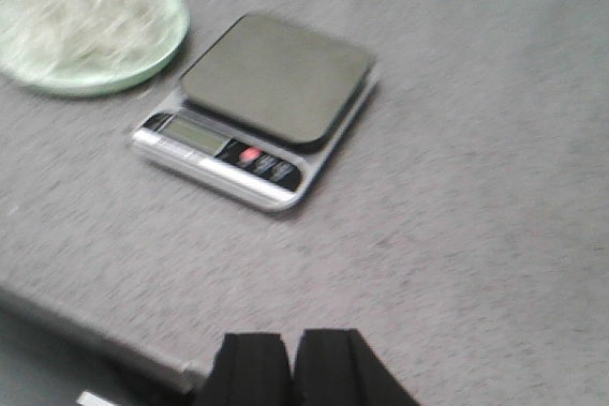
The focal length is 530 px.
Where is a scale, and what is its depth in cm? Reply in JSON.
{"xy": [253, 119], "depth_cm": 42.1}
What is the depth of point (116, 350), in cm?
34.9
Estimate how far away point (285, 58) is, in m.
0.471
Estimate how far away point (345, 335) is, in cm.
11.0
